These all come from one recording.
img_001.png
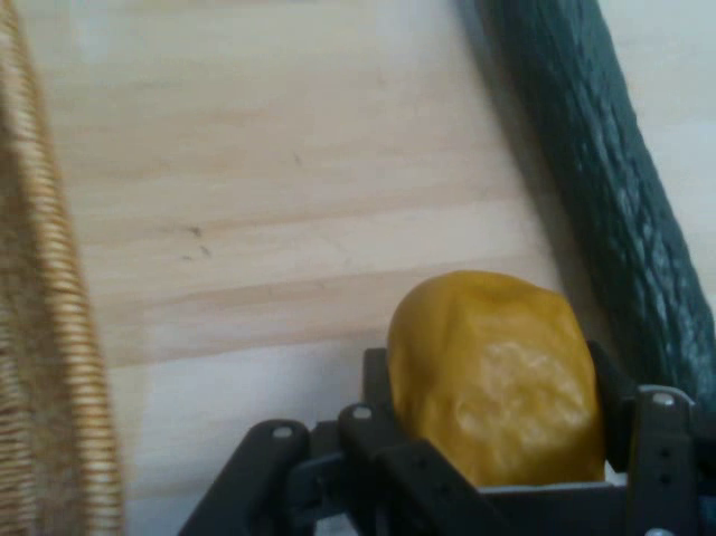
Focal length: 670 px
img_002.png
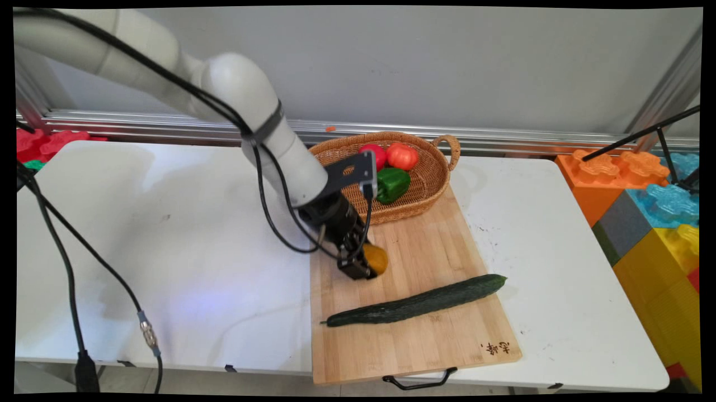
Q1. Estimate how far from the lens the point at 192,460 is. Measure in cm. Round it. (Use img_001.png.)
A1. 24 cm

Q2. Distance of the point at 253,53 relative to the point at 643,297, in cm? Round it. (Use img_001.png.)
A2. 18 cm

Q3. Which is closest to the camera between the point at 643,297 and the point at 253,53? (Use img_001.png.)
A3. The point at 643,297

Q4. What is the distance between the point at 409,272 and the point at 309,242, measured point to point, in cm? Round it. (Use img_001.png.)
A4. 4 cm

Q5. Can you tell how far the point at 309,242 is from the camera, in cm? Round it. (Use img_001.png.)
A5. 26 cm

